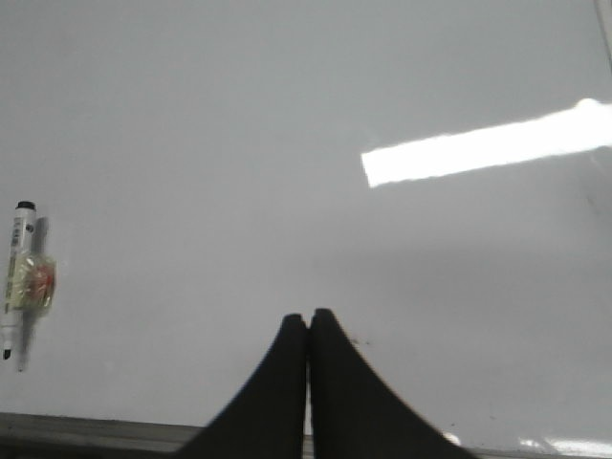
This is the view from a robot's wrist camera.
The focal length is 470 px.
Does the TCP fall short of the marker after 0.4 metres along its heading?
No.

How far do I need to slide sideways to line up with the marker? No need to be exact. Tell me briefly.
The lateral move that lines the hand up with the marker is 0.24 metres left.

